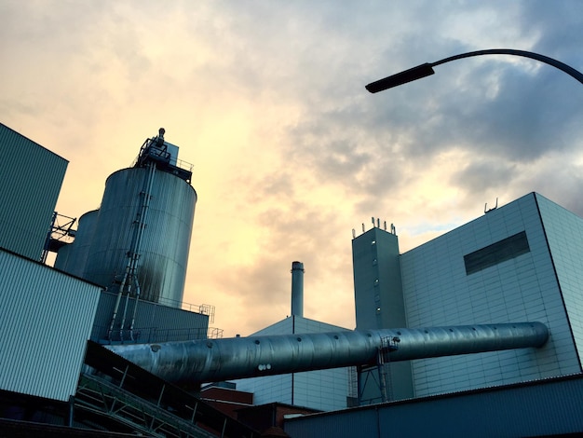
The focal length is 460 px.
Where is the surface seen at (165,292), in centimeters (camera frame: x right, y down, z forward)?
(-760, 440, 2791)

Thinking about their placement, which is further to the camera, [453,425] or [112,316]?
[112,316]

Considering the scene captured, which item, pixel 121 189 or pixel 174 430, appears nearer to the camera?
pixel 174 430

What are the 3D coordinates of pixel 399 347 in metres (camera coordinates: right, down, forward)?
(6.60, 7.79, 28.17)

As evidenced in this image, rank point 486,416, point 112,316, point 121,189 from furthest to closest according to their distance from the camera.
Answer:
point 121,189 > point 112,316 > point 486,416

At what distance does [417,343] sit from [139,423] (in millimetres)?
17096

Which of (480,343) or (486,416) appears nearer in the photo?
(486,416)

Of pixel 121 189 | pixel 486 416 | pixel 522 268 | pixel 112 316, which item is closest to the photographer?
pixel 486 416

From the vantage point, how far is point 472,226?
43344 millimetres

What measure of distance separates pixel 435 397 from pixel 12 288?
58.2 feet

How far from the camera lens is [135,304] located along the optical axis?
25438 millimetres

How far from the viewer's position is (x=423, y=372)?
140ft

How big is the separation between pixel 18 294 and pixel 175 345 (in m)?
7.19

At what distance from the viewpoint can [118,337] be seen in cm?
2398

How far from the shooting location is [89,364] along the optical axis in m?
19.2

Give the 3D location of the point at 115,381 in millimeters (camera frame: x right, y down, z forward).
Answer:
(-7809, 7229, 20609)

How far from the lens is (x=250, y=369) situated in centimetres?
2270

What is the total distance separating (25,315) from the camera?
15812mm

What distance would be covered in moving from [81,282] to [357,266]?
1402 inches

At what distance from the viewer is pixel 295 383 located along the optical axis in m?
42.9

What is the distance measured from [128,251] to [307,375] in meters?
23.6

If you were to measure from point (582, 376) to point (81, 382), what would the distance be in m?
18.8

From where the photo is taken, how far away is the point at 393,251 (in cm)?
4975
